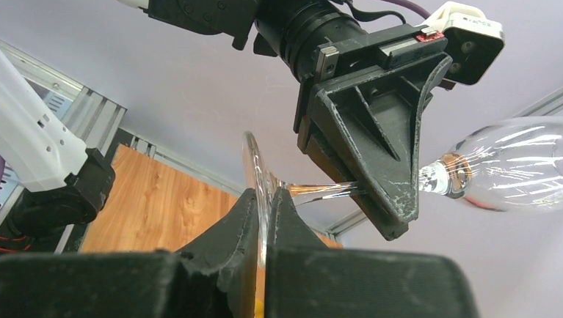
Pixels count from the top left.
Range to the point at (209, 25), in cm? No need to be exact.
The depth is 23 centimetres.

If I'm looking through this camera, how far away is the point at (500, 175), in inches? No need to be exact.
About 7 inches.

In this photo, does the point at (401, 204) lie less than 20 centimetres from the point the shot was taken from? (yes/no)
Yes

